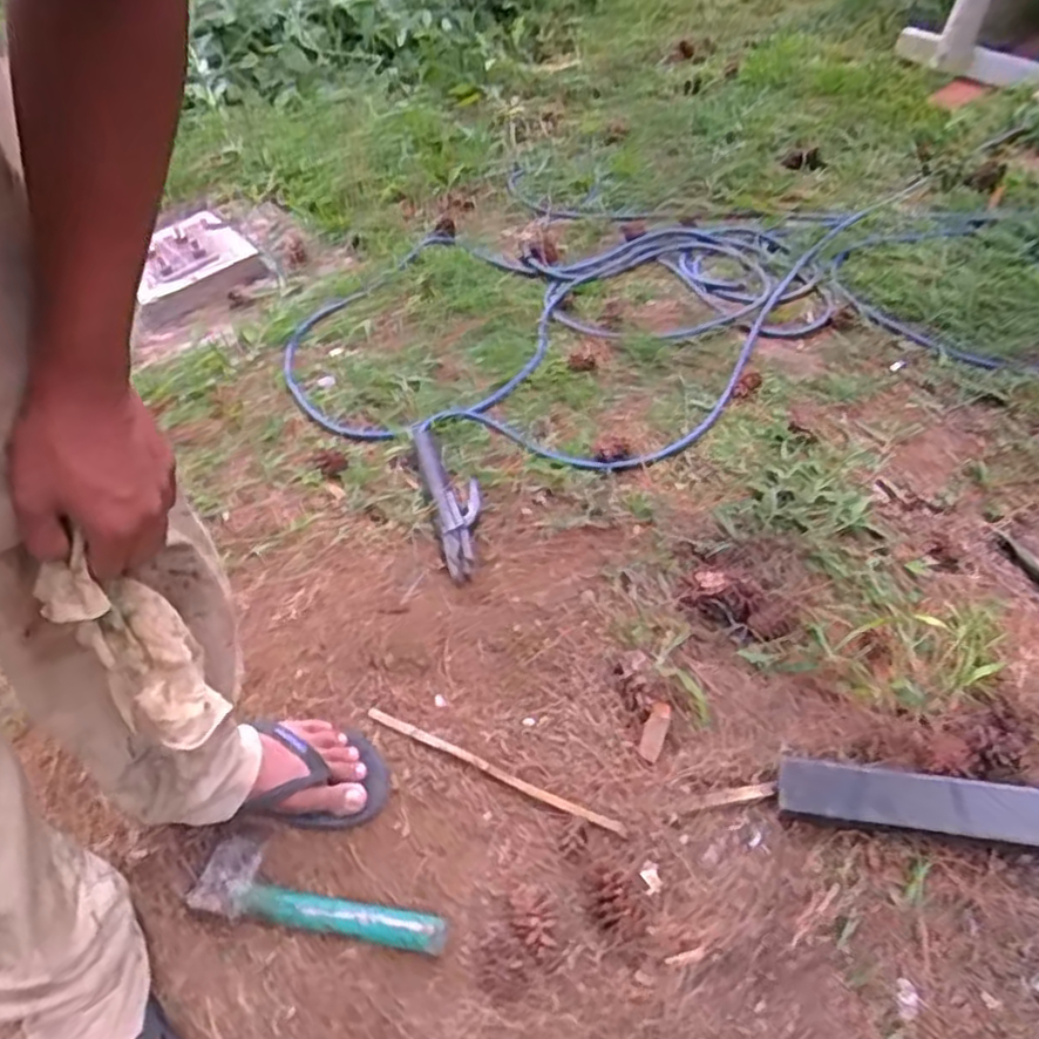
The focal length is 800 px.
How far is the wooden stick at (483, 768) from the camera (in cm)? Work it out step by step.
Opposite edges: (367, 713), (626, 835)
True span across the line of sight ≈ 31.7 cm
Apparent span = √((626 - 367)² + (835 - 713)²) = 286 px
Depth = focal length × true span / apparent span = 800 × 31.7 / 286 = 88.7 cm
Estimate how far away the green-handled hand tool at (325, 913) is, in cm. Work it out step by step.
Opposite edges: (196, 882), (448, 928)
True span across the line of sight ≈ 25.6 cm
Apparent span = √((448 - 196)² + (928 - 882)²) = 256 px
Depth = focal length × true span / apparent span = 800 × 25.6 / 256 = 80.0 cm
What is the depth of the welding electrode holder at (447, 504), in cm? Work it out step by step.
Opposite edges: (420, 426), (464, 582)
True span across the line of sight ≈ 23.2 cm
Apparent span = √((464 - 420)² + (582 - 426)²) = 162 px
Depth = focal length × true span / apparent span = 800 × 23.2 / 162 = 114.6 cm
